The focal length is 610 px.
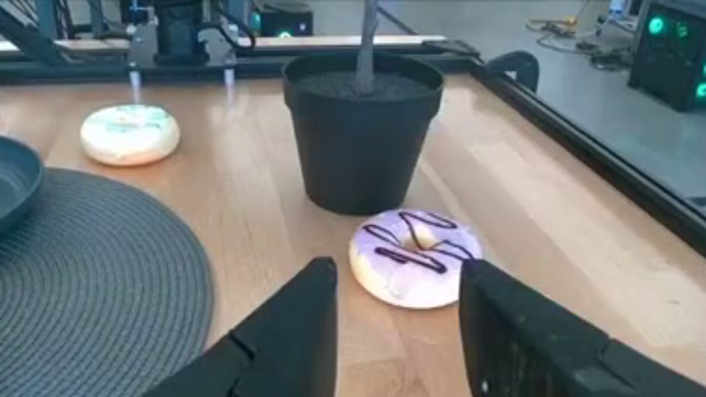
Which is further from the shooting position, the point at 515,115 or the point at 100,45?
the point at 100,45

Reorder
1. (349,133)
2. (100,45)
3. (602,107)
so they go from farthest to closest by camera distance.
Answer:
(602,107) > (100,45) > (349,133)

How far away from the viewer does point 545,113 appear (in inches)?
25.22

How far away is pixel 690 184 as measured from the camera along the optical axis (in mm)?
2354

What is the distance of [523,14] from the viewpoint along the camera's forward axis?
3.779 metres

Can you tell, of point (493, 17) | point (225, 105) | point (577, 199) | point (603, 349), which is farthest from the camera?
point (493, 17)

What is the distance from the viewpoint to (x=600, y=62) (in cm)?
356.8

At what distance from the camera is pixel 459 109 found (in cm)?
67.2

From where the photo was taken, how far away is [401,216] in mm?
404

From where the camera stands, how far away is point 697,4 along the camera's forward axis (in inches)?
118.03

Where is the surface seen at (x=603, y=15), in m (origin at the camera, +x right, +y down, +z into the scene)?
(1.526, -1.111, 3.727)

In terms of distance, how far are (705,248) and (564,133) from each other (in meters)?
0.201

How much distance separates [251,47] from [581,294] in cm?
53.1

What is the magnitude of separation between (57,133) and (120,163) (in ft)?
0.347

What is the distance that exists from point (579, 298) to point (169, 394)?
1.194ft

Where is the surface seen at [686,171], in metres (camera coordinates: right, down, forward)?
(1.334, -0.109, 2.454)

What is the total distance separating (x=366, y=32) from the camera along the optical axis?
442mm

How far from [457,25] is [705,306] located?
10.480ft

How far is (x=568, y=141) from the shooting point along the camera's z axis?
0.598 metres

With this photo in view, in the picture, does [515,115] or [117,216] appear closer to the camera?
[117,216]

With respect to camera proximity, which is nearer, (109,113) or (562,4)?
(109,113)

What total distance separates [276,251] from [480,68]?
1.532ft

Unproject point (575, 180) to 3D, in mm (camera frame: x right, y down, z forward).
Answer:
(193, -15, 530)
